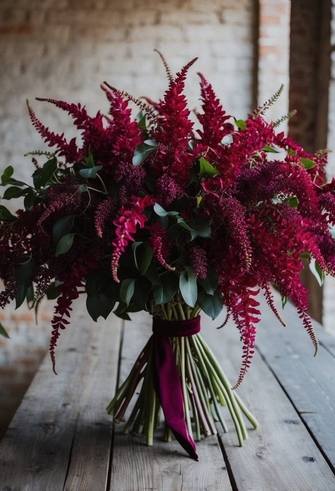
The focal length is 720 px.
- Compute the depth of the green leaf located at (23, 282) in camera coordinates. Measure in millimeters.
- 983 mm
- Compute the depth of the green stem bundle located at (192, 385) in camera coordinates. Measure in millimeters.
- 1091 mm
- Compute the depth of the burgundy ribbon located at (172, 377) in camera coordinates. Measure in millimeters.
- 1060 mm
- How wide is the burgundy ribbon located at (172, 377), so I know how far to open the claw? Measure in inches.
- 1.4 in
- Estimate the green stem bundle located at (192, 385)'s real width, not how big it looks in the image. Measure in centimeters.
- 20.7 cm
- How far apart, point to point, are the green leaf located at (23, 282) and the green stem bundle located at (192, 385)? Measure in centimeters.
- 30.4 cm
